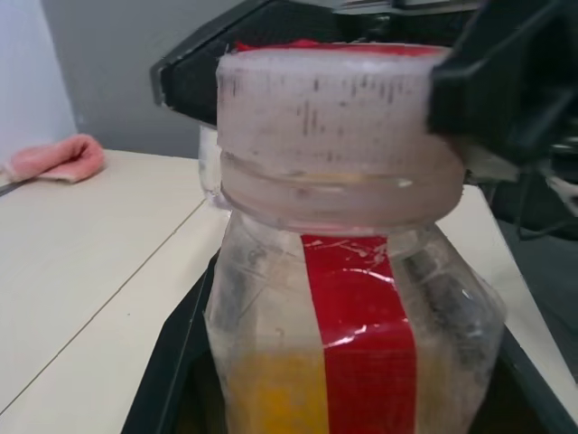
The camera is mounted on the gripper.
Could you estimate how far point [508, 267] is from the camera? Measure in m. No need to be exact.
Close to 0.36 meters.
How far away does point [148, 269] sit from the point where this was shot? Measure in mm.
It's about 352 millimeters away.
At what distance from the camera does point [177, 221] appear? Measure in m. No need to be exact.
Approximately 0.43 meters.
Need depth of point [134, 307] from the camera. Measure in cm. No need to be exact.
It's about 31 centimeters away.
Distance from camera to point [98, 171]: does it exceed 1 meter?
no
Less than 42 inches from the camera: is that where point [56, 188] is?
yes
